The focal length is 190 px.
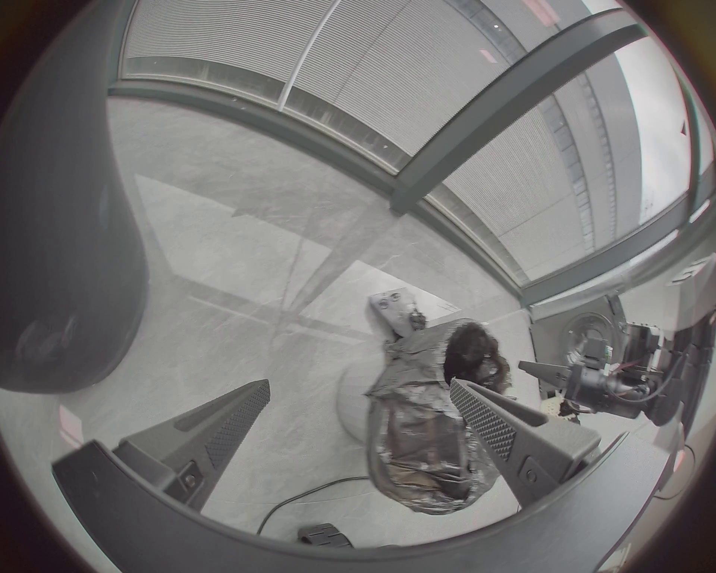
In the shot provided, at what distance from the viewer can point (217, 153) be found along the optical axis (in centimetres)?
39.0

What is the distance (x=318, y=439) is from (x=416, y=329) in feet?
1.008

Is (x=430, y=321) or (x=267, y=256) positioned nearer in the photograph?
(x=267, y=256)

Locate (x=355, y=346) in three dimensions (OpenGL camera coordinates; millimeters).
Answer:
(-7, -130, -413)

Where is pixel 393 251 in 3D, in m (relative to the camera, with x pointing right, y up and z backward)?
(0.113, 0.114, -0.616)

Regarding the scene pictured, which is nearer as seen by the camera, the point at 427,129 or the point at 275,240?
the point at 275,240

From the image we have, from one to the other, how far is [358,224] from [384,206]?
0.189 metres

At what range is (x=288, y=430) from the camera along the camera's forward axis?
0.274 m

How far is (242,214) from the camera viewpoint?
0.379m

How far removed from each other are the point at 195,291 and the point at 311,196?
38.7 centimetres

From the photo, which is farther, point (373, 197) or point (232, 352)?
point (373, 197)

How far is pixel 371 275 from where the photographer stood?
0.520m

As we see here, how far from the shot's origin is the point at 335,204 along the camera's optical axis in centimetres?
55.5

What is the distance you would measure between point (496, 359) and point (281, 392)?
36.8 cm

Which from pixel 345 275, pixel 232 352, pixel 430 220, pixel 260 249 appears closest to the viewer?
pixel 232 352

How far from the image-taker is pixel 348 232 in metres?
0.538

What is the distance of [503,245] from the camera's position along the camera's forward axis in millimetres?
989

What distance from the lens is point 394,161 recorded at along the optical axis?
0.684 m

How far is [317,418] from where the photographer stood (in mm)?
310

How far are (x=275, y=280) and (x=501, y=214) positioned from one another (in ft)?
3.413

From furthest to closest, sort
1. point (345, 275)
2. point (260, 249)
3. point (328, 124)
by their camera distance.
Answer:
1. point (328, 124)
2. point (345, 275)
3. point (260, 249)

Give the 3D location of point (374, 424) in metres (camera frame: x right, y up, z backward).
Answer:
(0.017, -0.144, -0.176)

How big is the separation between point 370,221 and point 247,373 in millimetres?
537
